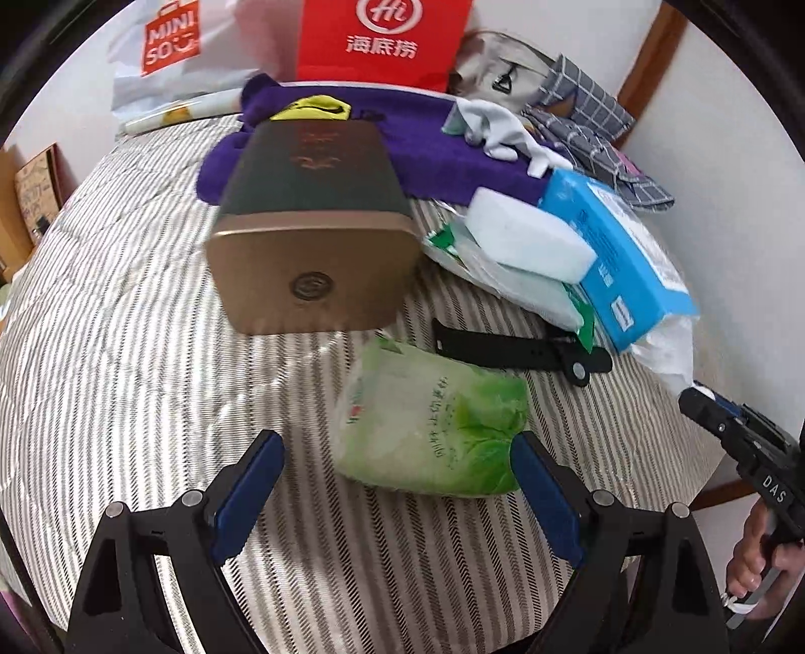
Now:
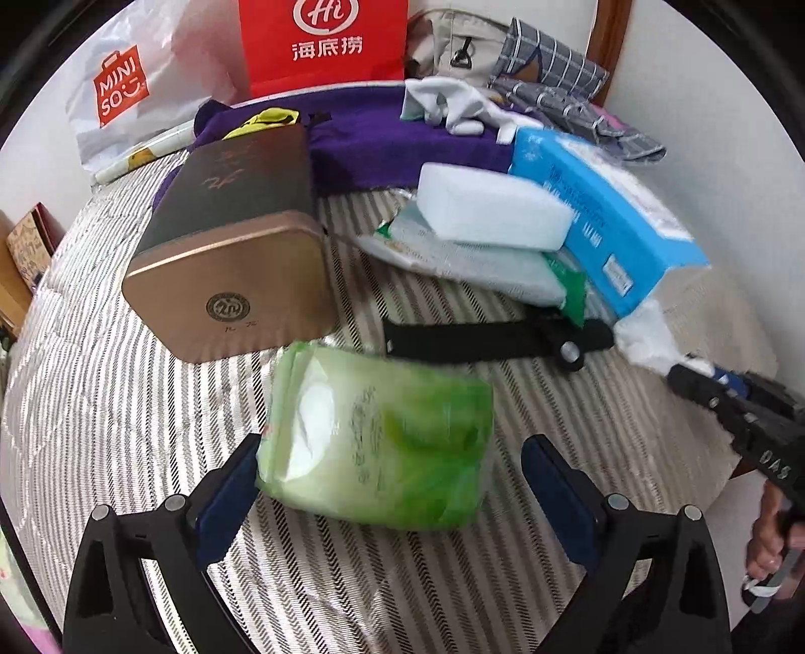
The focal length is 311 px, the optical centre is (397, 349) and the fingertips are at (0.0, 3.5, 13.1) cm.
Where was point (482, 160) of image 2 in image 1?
[519, 190]
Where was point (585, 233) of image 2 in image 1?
[601, 273]
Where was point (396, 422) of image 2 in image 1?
[466, 407]
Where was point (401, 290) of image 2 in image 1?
[448, 296]
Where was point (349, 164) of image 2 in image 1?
[406, 171]
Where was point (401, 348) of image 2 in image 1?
[449, 348]
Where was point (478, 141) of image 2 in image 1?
[516, 171]
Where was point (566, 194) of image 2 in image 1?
[588, 236]
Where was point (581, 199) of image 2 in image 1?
[601, 243]
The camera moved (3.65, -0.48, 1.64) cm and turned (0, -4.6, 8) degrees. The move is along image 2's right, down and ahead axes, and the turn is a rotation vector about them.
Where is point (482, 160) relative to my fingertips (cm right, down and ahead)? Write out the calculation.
Match in image 1: (519, 190)
Lens distortion: too large to triangulate
Depth by eye ≈ 20.2 cm
Right of the camera ≈ 6.5 cm
Down from the camera ≈ -14.7 cm
Offset = (right, down, depth) - fingertips = (6.5, -14.7, 20.2) - (0.0, 3.5, 13.1) = (6.5, -18.2, 7.1) cm
Between the fingers? no
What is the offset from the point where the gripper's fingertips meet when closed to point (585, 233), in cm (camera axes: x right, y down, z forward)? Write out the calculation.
Match in image 1: (601, 273)
Lens distortion: too large to triangulate
Depth by eye ≈ 16.3 cm
Right of the camera ≈ 12.1 cm
Down from the camera ≈ -7.5 cm
Offset = (right, down, depth) - fingertips = (12.1, -7.5, 16.3) - (0.0, 3.5, 13.1) = (12.1, -11.0, 3.2) cm
Between the fingers? no
